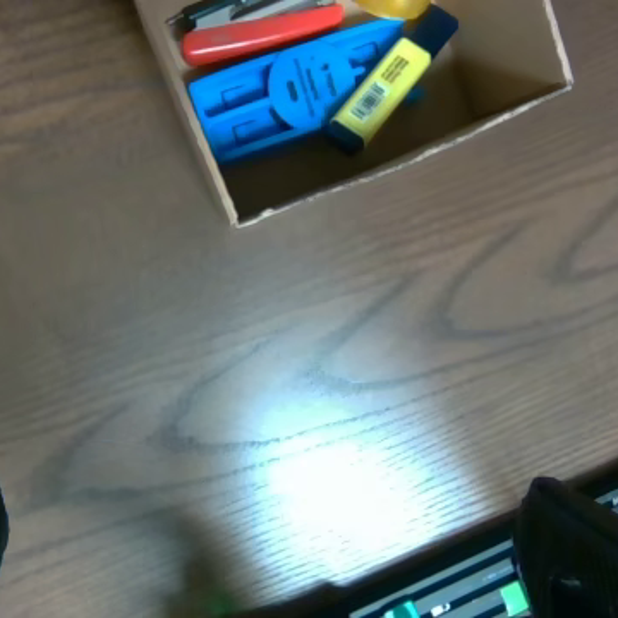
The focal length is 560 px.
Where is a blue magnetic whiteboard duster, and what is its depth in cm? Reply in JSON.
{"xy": [265, 102], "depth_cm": 34.1}
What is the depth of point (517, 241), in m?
0.395
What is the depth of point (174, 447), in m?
0.393
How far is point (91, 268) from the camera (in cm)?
37.1
